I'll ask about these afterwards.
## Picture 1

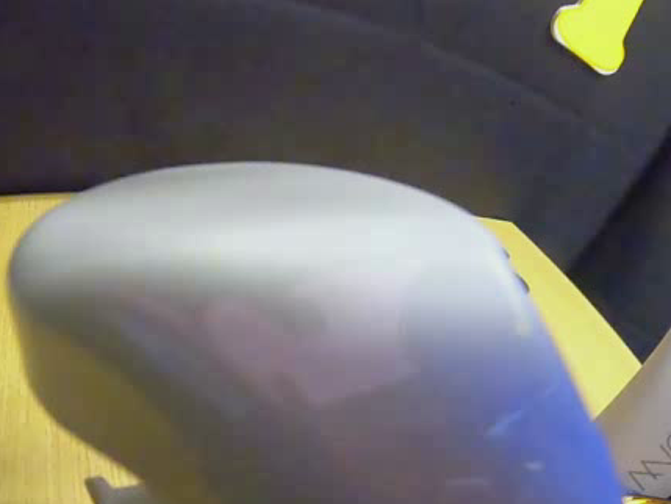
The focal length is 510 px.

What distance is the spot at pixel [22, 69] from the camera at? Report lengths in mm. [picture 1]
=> 282
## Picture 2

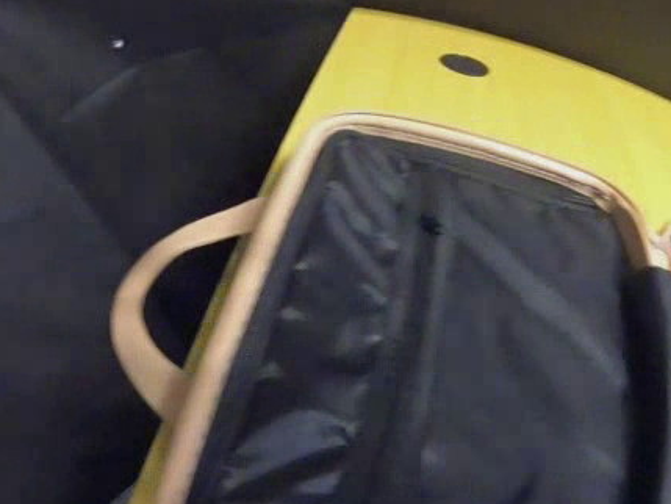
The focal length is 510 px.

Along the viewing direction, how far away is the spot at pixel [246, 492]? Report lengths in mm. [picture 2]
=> 190
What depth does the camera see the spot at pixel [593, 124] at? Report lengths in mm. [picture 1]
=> 572
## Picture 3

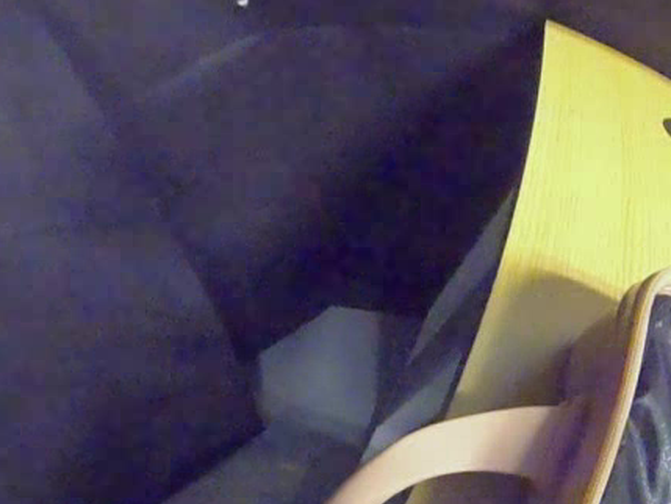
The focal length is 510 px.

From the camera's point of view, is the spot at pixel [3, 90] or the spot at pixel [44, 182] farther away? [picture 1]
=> spot at pixel [44, 182]
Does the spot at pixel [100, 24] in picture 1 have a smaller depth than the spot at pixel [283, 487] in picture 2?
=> No
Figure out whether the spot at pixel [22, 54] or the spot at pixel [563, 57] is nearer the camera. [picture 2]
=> spot at pixel [22, 54]
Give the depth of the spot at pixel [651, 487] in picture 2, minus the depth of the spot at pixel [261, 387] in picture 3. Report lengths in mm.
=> -785
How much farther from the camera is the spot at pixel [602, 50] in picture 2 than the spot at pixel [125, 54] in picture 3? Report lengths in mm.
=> 196
